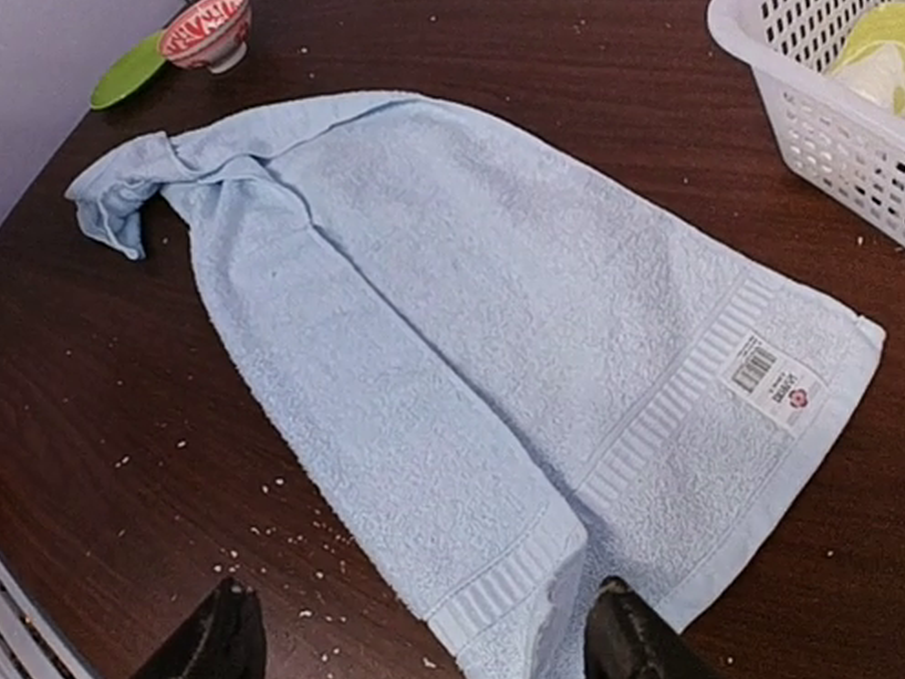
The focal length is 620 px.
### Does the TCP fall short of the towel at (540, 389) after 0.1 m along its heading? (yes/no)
Yes

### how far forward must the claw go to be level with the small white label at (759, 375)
0.152 m

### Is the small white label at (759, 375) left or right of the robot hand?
Right

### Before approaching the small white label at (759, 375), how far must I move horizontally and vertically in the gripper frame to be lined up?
0.159 m right, then 0.054 m down

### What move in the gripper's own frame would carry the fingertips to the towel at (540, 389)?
0.061 m right, then 0.079 m down, then 0.186 m forward

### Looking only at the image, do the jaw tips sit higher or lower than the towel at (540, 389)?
Lower

